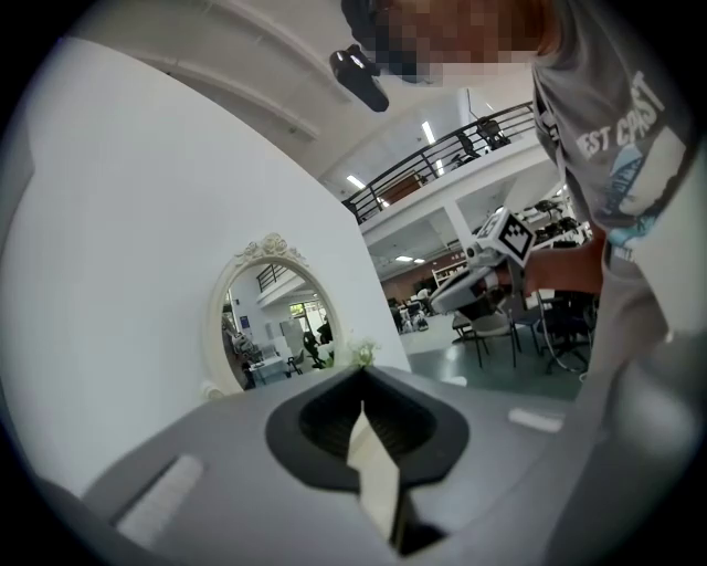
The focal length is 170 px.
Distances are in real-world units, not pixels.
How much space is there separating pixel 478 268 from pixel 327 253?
0.795 metres

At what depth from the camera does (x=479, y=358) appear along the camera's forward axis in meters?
1.901

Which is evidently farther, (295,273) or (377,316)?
(377,316)

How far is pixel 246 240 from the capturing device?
0.541 meters

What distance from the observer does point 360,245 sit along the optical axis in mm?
1428

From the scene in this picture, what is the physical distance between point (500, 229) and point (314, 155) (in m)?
4.415

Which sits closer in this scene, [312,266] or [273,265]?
[273,265]

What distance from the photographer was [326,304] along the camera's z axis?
30.29 inches

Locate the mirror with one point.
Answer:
(272, 322)

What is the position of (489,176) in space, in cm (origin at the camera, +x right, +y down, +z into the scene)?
(236.0, -185.9, 215.7)

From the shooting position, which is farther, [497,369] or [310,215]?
[497,369]

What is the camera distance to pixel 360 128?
289.0 cm

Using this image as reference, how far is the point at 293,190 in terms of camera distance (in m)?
0.896

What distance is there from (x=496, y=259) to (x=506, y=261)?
0.61 inches

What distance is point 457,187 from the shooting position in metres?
2.514

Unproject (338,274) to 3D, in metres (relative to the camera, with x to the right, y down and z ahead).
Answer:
(-0.096, -0.040, 0.931)

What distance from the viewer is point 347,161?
11.605 feet

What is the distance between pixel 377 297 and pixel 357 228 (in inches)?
28.11
